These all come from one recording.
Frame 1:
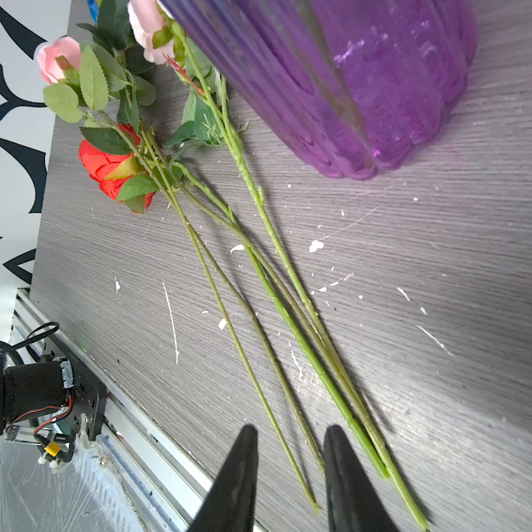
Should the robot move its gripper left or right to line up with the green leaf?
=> Left.
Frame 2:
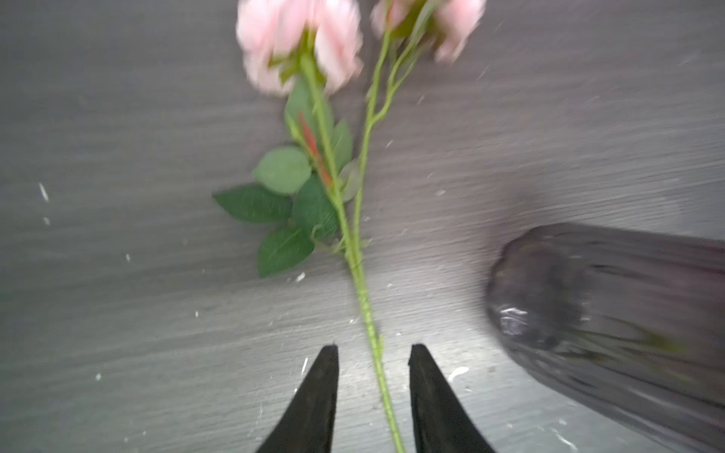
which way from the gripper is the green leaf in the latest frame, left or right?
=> Left.
